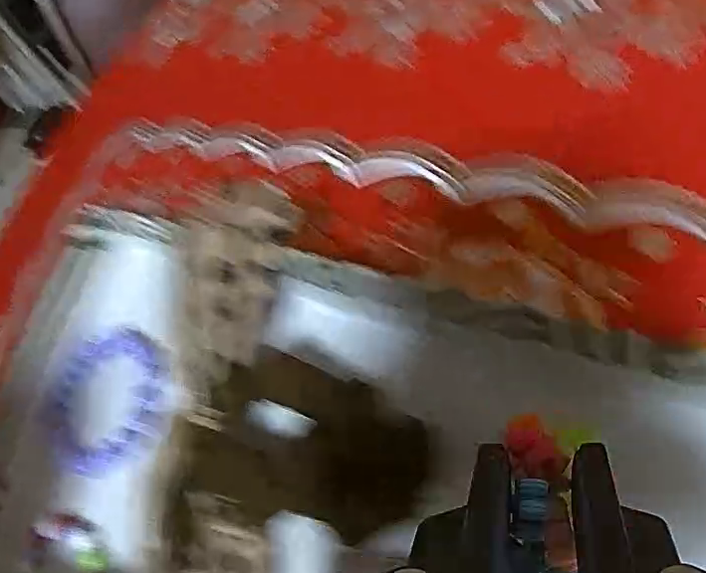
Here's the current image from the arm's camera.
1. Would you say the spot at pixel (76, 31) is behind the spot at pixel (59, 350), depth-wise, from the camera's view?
Yes.
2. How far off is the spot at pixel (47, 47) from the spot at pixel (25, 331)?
Somewhere around 2184 millimetres.
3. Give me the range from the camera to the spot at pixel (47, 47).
That's 1964 millimetres.
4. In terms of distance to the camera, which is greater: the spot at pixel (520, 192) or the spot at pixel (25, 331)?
The spot at pixel (25, 331), I'd say.
